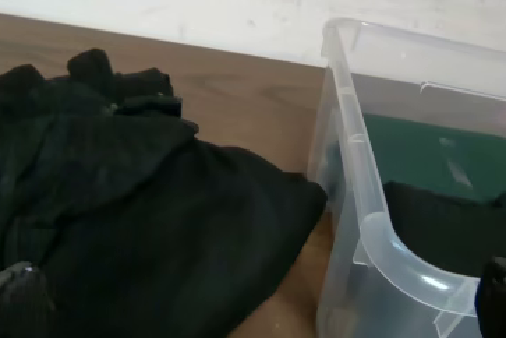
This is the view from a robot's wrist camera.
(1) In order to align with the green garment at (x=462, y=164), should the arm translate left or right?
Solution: right
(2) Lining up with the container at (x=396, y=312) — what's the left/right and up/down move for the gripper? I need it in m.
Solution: right: 0.058 and down: 0.072
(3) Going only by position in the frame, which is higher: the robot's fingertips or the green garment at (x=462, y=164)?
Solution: the green garment at (x=462, y=164)
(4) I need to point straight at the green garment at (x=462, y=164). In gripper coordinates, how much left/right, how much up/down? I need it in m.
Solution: right: 0.157 and down: 0.103
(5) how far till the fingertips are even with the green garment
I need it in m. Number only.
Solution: 0.220
